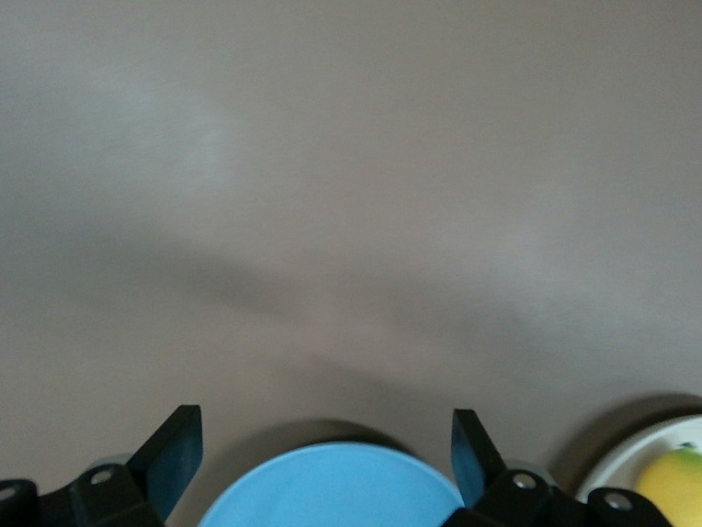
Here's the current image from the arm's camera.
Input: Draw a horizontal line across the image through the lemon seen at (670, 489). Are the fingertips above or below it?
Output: above
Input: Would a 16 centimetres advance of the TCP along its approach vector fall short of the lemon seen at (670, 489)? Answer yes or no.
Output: no
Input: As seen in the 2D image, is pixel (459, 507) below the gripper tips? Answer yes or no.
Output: yes
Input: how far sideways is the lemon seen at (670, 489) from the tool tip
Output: right 21.8 centimetres
